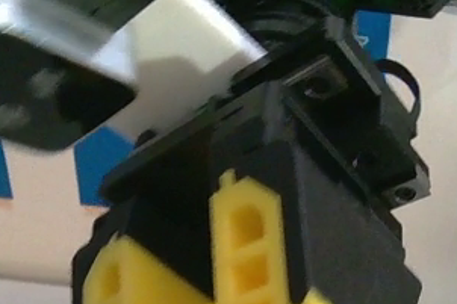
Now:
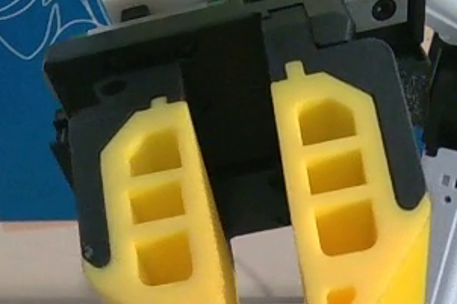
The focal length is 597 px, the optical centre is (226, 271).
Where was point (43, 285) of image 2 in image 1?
hidden
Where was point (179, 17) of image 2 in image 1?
moved
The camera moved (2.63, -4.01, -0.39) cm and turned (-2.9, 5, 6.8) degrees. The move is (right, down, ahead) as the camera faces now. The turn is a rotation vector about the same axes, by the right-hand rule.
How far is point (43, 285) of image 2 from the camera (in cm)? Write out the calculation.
Same point in image 1: hidden, so can't triangulate
Depth ≈ 91.8 cm
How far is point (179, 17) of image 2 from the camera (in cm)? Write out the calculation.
Same point in image 1: it moved, so can't triangulate
Depth ≈ 13.9 cm
